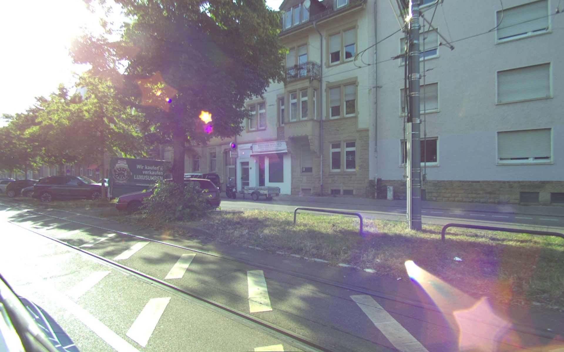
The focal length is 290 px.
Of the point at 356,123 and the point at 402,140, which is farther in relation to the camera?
the point at 356,123

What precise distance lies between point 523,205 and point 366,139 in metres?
8.28

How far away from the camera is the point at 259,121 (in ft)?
80.0

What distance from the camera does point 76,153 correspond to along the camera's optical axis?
694 inches

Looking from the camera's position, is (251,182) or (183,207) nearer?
(183,207)

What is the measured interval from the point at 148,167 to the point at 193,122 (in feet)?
19.9

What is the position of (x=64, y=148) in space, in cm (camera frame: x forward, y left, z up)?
(1520, 1105, 133)

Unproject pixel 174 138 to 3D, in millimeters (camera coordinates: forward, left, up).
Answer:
(10611, 3755, 1278)

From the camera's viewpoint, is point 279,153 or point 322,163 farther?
point 279,153

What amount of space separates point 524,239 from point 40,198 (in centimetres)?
2284

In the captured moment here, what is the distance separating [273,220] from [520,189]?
12.6 meters

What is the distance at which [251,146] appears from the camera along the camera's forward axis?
80.4 feet

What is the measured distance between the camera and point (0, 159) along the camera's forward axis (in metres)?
25.6

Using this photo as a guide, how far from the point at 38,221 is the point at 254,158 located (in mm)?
15430

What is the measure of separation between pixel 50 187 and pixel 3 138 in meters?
13.6

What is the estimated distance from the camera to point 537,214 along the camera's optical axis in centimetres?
1145

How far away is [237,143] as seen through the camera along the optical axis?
25.5 metres

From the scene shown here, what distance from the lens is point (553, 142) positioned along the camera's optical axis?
42.8 feet

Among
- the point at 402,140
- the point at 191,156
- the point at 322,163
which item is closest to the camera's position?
the point at 402,140

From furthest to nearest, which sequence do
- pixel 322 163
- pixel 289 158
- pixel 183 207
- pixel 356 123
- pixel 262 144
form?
pixel 262 144 → pixel 289 158 → pixel 322 163 → pixel 356 123 → pixel 183 207

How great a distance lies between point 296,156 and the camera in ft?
70.8

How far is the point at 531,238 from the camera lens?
6.17 m

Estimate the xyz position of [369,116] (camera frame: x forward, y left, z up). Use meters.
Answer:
(18.15, -5.73, 3.54)
